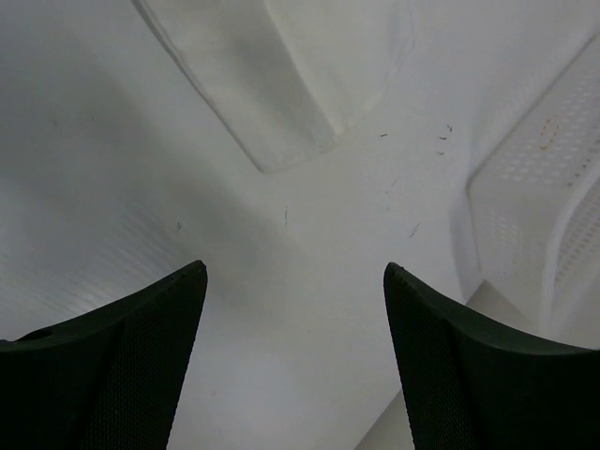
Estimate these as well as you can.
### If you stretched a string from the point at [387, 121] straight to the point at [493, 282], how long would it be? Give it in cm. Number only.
31.5

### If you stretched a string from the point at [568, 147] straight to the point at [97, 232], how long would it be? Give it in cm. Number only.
37.2

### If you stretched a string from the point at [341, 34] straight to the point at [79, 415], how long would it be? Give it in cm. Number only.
21.1

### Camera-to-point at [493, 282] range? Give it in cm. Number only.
47.5

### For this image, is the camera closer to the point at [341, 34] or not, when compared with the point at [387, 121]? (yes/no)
yes

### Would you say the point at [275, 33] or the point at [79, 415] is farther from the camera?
point at [275, 33]

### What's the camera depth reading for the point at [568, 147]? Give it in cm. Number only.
32.5

